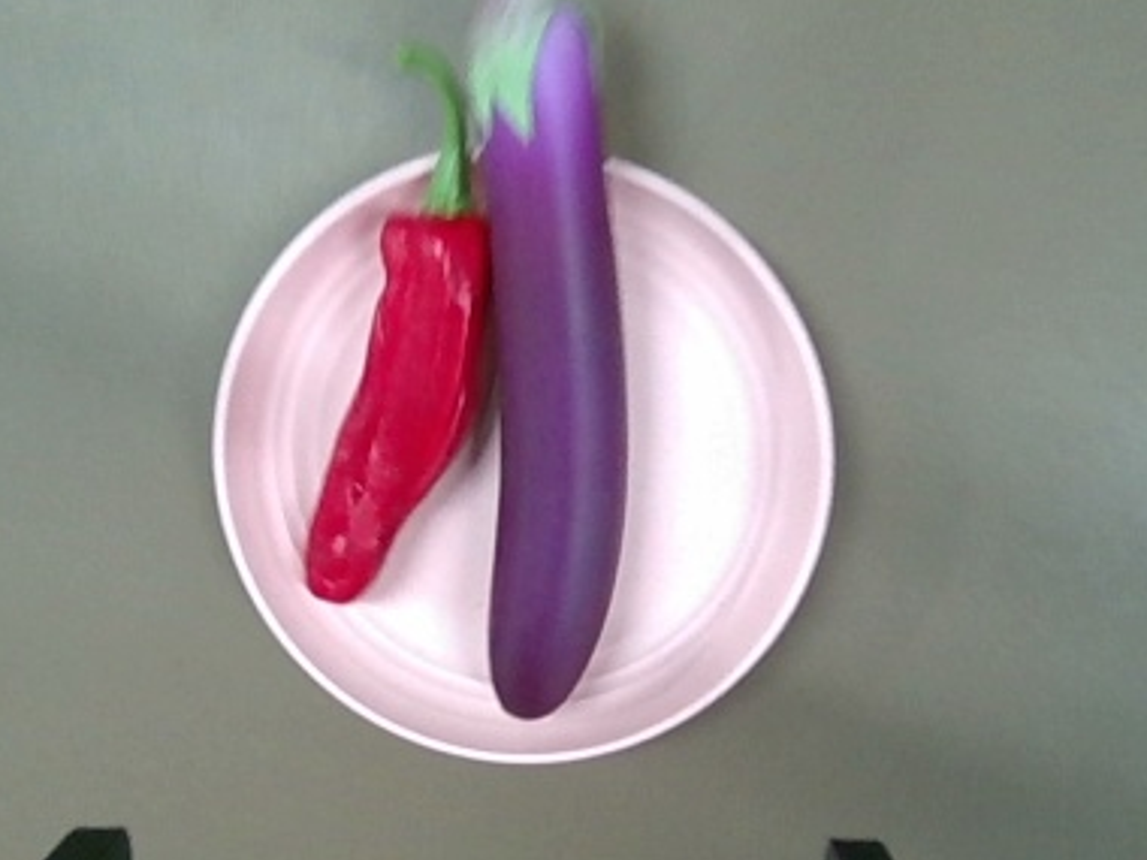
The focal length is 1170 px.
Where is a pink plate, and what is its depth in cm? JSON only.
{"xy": [728, 511], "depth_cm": 38.4}
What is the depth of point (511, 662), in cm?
36.8
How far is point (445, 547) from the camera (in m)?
0.396
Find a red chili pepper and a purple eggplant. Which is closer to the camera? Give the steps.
Red chili pepper: pixel (418, 396), depth ≈ 35.7 cm
Purple eggplant: pixel (532, 28), depth ≈ 31.3 cm
Comparison: 31.3 < 35.7
Answer: purple eggplant
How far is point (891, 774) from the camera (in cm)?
39.8
